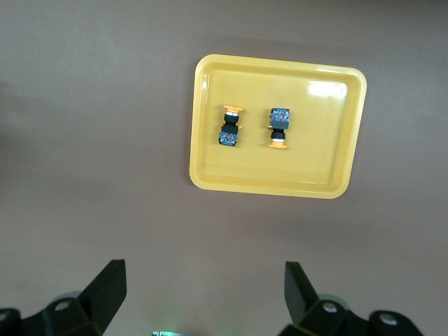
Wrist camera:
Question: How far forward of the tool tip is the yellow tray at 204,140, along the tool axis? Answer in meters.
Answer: 0.414

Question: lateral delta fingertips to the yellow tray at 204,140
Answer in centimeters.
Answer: left by 3.1

